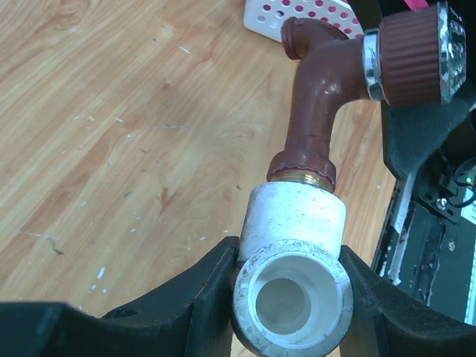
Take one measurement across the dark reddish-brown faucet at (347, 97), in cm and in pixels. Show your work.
Real size ≈ 5.8 cm
Edges: (292, 97), (448, 97)
Size in the image = 448 − 292 = 156 px
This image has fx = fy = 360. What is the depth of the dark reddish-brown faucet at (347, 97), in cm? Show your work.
Depth = focal length × real size / size in the image = 360 × 5.8 / 156 = 13.4 cm
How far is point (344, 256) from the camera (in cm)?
12.5
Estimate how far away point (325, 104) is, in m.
0.136
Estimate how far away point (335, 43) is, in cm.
12.7
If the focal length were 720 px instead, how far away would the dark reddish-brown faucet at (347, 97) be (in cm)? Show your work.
Depth = focal length × real size / size in the image = 720 × 5.8 / 156 = 26.8 cm
